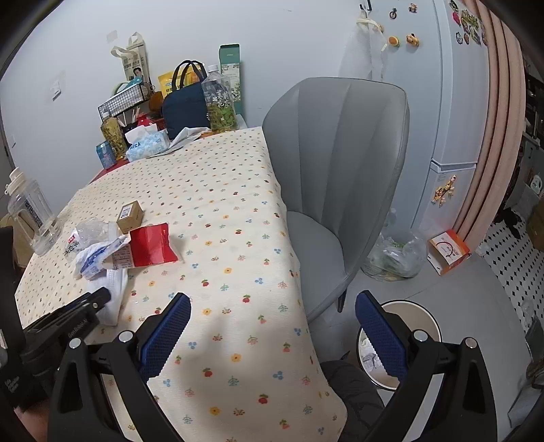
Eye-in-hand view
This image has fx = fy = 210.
Along the depth axis, the surface at (x=368, y=179) lies beyond the surface at (x=292, y=284) by 9.3 inches.
Of the two, the surface at (x=121, y=150) and the surface at (x=130, y=151), the one nearest the camera is the surface at (x=130, y=151).
The estimated depth of the surface at (x=188, y=115) from the camera is 22.9 inches.
The camera is separated from the surface at (x=126, y=242) by 7.2 inches.
